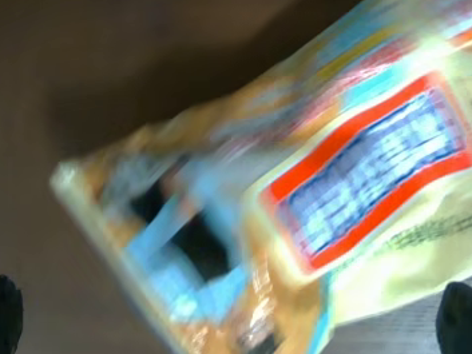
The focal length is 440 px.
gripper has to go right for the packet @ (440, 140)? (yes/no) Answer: Yes
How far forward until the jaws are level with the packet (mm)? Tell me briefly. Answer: The packet: 72 millimetres.
